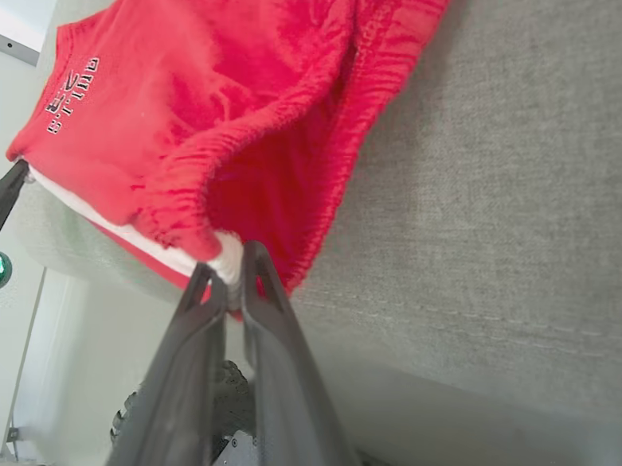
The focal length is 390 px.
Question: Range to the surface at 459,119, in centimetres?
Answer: ~13.5 centimetres

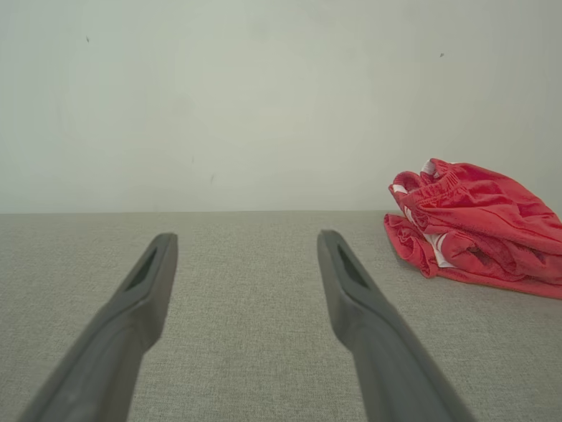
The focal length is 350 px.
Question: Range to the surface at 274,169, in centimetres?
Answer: ~66.5 centimetres

